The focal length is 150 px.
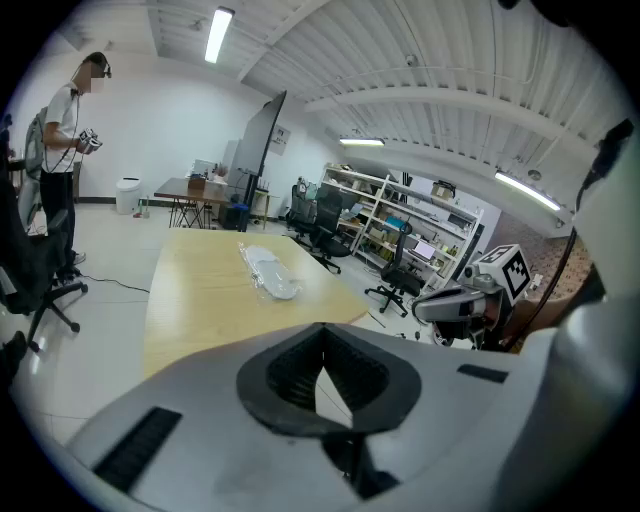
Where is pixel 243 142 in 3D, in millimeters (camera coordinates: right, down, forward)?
(-1023, -1419, 1605)

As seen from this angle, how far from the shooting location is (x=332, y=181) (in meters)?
4.04

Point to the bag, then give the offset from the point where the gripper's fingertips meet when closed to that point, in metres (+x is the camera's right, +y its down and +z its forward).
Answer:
(269, 272), offset (-0.167, 0.014, 0.337)

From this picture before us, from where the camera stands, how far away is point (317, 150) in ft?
11.77

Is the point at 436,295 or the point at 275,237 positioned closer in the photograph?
the point at 436,295

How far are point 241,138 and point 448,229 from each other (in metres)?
4.27

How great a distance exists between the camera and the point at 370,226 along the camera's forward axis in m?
3.45

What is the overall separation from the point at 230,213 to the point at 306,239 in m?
1.50

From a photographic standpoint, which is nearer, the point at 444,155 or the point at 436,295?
the point at 436,295

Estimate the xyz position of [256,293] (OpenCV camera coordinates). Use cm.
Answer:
(-17.3, 11.5, 37.7)

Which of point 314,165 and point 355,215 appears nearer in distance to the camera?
point 355,215

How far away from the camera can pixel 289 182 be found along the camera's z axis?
3.51m

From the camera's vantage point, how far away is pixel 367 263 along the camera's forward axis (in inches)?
135.97

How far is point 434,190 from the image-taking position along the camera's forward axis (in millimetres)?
2383

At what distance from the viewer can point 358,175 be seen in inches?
137.53

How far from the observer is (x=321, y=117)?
3.04 meters

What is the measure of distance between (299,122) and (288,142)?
576 millimetres

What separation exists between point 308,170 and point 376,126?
1967mm
